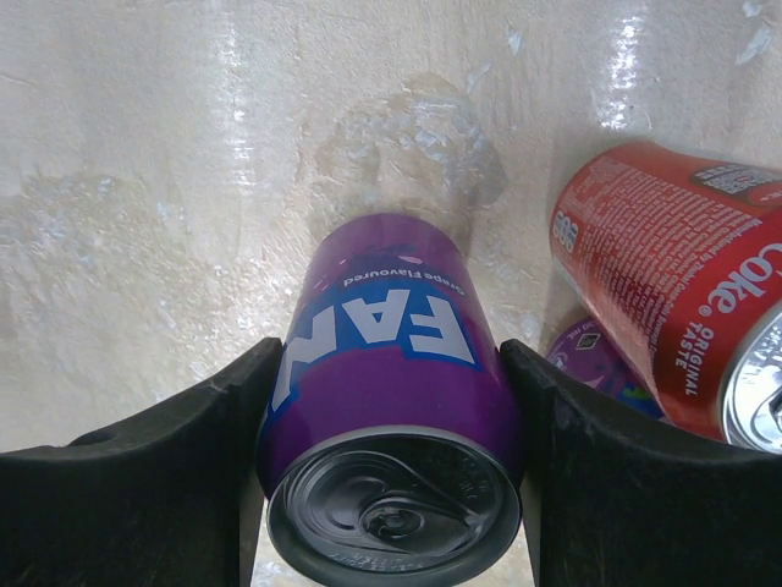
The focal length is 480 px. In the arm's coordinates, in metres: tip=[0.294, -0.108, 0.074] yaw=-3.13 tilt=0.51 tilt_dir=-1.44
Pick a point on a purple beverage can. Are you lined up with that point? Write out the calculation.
Purple beverage can: at (389, 439)
Going straight down, the gripper lands at: (395, 350)
Error right in the image ≈ 0.003 m
Error up in the image ≈ 0.010 m (as if seen from straight overhead; perspective puts the point's pixel below the landing spot)
Image right, in the arm's axes = (cos(yaw), sin(yaw)) = (cos(-3.13), sin(-3.13)) = (-1.000, -0.012)
Image up, in the arm's axes = (-sin(yaw), cos(yaw)) = (0.012, -1.000)
Move = error right · image right + error up · image up = 0.003 · (-1.000, -0.012) + 0.010 · (0.012, -1.000) = (-0.003, -0.010) m
Goal = tip + move = (0.294, -0.108) + (-0.003, -0.010) = (0.291, -0.118) m
Length of the move = √((-0.003)² + (-0.010)²) = 0.010 m
Lined up (within 0.02 m)? 0.010 < 0.02, so yes
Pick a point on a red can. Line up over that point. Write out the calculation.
Red can: at (666, 237)
Going straight down, the gripper lands at: (395, 350)
Error right in the image ≈ 0.066 m
Error up in the image ≈ 0.042 m
Image right, in the arm's axes = (cos(yaw), sin(yaw)) = (cos(-3.13), sin(-3.13)) = (-1.000, -0.012)
Image up, in the arm's axes = (-sin(yaw), cos(yaw)) = (0.012, -1.000)
Move = error right · image right + error up · image up = 0.066 · (-1.000, -0.012) + 0.042 · (0.012, -1.000) = (-0.065, -0.043) m
Goal = tip + move = (0.294, -0.108) + (-0.065, -0.043) = (0.229, -0.151) m
Length of the move = √((-0.065)² + (-0.043)²) = 0.078 m
Lined up before moving (within 0.02 m)? 0.078 ≥ 0.02, so no
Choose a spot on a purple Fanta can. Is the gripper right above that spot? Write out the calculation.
Purple Fanta can: at (584, 354)
Going straight down, the gripper lands at: (395, 350)
Error right in the image ≈ 0.072 m
Error up in the image ≈ -0.020 m
Image right, in the arm's axes = (cos(yaw), sin(yaw)) = (cos(-3.13), sin(-3.13)) = (-1.000, -0.012)
Image up, in the arm's axes = (-sin(yaw), cos(yaw)) = (0.012, -1.000)
Move = error right · image right + error up · image up = 0.072 · (-1.000, -0.012) + (-0.020) · (0.012, -1.000) = (-0.072, 0.019) m
Goal = tip + move = (0.294, -0.108) + (-0.072, 0.019) = (0.222, -0.089) m
Length of the move = √((-0.072)² + 0.019²) = 0.074 m
Lined up (within 0.02 m)? 0.074 ≥ 0.02, so no
